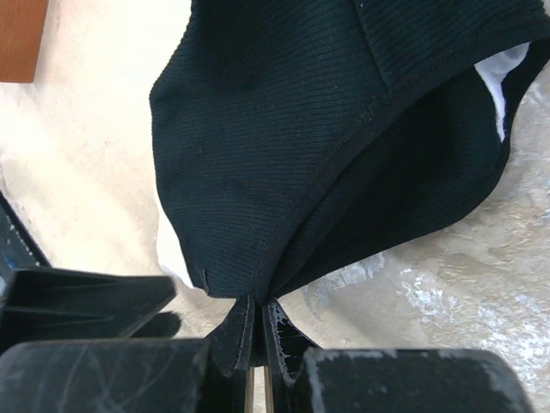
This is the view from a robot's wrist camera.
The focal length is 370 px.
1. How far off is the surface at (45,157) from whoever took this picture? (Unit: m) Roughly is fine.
0.38 m
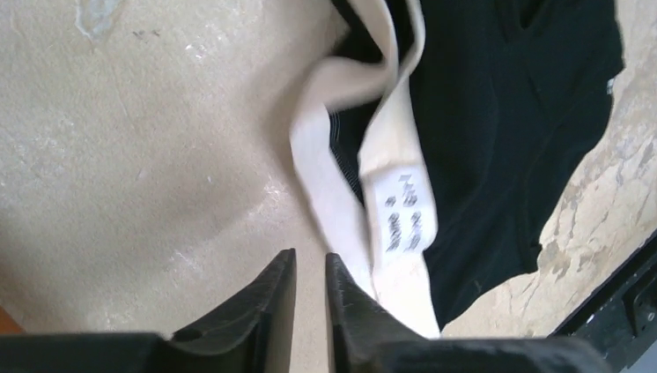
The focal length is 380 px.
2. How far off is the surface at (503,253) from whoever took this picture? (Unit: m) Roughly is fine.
0.27 m
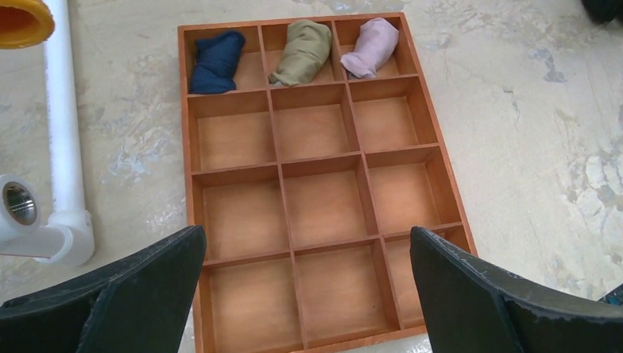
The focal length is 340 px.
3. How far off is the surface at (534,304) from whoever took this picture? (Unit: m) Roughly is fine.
0.07 m
